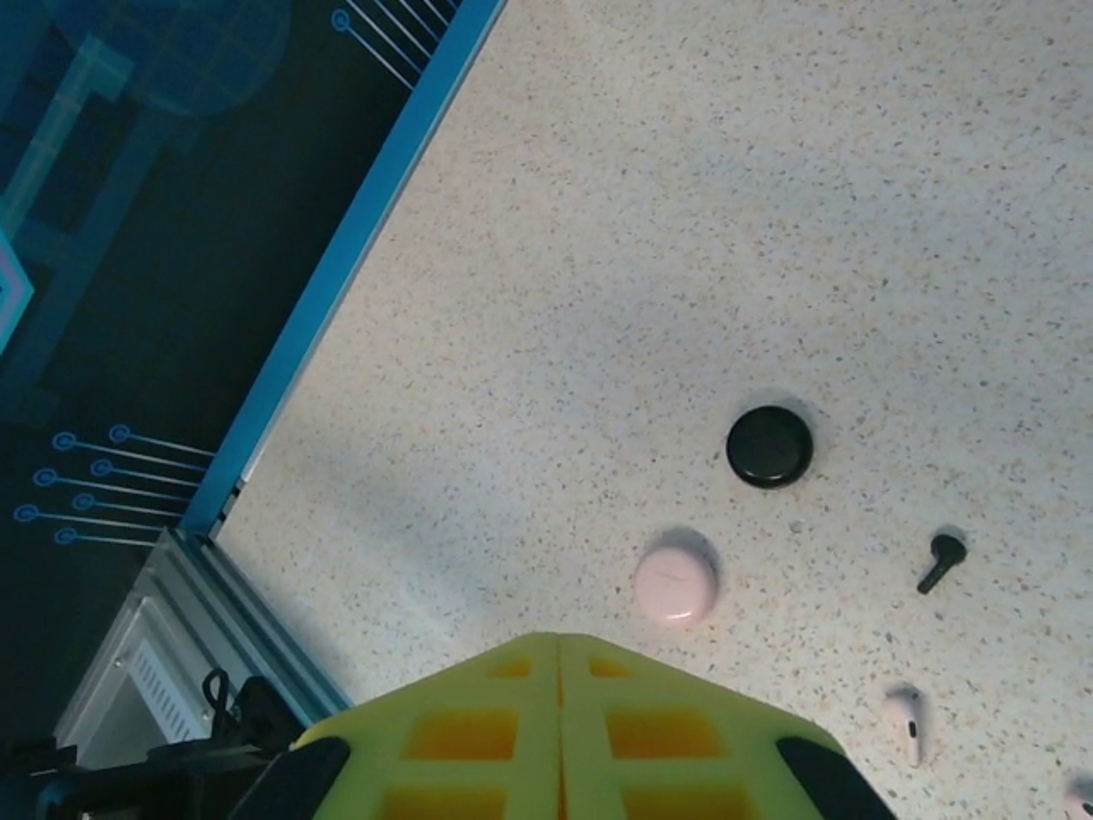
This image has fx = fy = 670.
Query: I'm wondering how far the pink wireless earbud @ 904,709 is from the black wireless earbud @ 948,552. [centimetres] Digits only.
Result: 8.1
